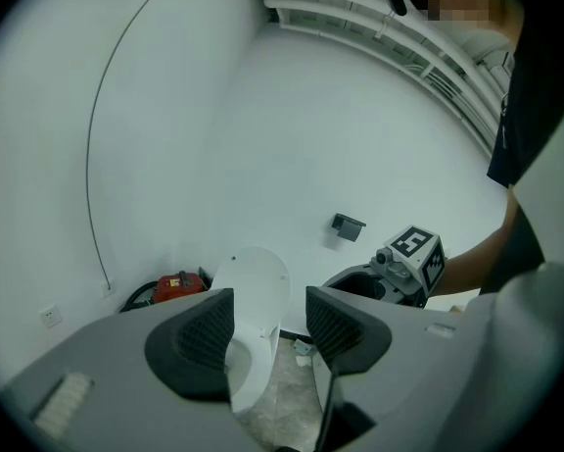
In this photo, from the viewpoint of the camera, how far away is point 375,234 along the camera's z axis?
97.0 centimetres

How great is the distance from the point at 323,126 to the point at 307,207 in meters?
0.55

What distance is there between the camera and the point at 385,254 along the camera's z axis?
20.8 centimetres

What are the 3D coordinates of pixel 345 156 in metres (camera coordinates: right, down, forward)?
(0.422, -0.453, 0.879)

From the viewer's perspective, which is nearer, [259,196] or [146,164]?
[146,164]

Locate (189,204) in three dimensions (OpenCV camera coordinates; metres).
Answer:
(-0.665, -0.150, 0.941)

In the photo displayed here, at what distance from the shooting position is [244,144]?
2.863ft

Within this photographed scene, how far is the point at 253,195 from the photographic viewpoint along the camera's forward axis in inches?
36.64

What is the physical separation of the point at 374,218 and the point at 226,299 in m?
1.10

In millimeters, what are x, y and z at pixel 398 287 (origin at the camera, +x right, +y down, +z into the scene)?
(162, 88, 172)

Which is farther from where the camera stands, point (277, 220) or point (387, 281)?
point (277, 220)

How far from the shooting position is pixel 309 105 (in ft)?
2.68

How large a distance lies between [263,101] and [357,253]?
1249mm

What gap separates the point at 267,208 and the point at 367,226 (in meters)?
0.70

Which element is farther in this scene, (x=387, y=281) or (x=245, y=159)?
(x=245, y=159)

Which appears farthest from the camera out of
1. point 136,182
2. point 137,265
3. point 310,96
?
point 310,96

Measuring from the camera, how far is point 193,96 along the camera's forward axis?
1.901ft

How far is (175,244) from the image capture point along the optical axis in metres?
0.98

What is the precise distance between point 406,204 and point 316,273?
2.780 feet

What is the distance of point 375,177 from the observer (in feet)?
2.95

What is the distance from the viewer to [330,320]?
66 millimetres

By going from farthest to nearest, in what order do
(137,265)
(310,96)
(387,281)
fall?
(310,96), (137,265), (387,281)

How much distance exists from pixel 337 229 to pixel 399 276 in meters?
0.81
